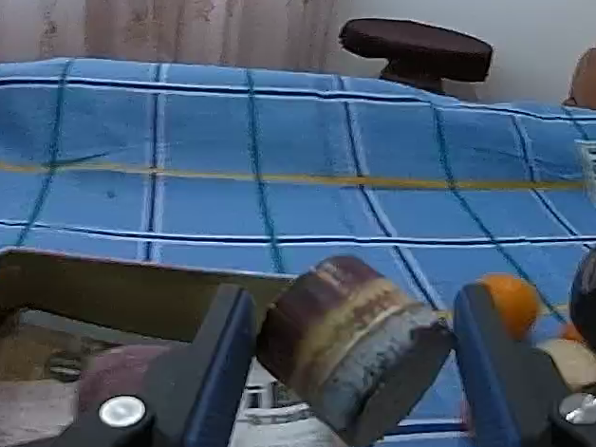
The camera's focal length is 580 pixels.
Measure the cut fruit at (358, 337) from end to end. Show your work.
Physical size ≈ 3.1 cm
Edges: (301, 401), (403, 288)
Size in pixels = √((403 − 301)² + (401 − 288)²) = 152 px
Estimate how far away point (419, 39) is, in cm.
220.5
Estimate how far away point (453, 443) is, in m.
0.224
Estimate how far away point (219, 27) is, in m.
1.808
